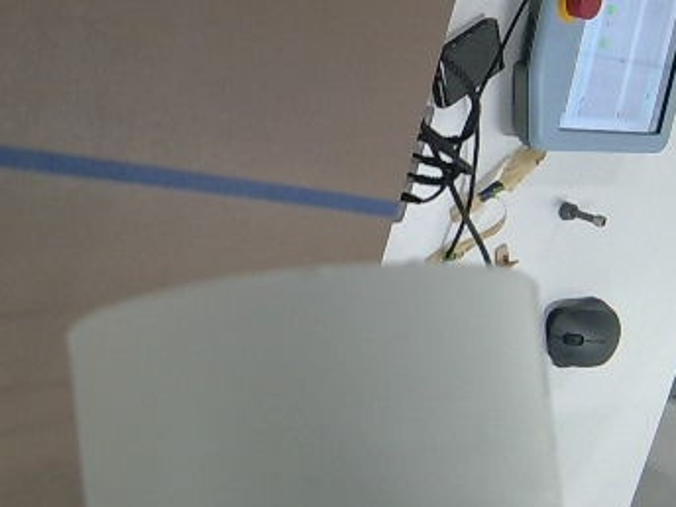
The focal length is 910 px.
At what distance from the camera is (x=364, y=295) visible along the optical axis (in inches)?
4.42

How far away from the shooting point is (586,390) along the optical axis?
1.016 metres

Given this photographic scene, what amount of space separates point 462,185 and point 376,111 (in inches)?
9.89

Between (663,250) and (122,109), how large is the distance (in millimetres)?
769

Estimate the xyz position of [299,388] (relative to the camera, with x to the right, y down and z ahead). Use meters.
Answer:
(-0.005, 0.016, 0.109)

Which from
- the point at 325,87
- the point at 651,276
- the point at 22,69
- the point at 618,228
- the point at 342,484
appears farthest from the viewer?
the point at 651,276

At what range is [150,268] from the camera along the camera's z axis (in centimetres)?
44.7

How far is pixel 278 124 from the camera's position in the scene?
0.470m

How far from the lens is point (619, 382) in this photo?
1.063 metres

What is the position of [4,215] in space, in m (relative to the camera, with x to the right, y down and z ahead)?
(-0.144, -0.016, 0.384)

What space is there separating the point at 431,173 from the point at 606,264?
14.12 inches

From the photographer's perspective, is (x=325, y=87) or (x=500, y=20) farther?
(x=500, y=20)

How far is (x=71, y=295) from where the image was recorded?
0.421m

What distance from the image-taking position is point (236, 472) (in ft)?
0.359

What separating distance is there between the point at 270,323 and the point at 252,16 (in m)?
0.351

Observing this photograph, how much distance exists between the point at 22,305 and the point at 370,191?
0.215 m

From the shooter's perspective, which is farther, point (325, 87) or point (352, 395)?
point (325, 87)

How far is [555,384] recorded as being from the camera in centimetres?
96.7

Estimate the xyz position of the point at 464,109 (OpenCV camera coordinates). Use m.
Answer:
(0.100, -0.114, 0.723)

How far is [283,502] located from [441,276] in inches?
1.33

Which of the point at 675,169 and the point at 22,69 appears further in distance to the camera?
the point at 675,169

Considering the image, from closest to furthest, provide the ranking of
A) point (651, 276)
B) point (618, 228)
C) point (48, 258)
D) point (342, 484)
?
point (342, 484), point (48, 258), point (618, 228), point (651, 276)

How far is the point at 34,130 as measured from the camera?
37.9 centimetres
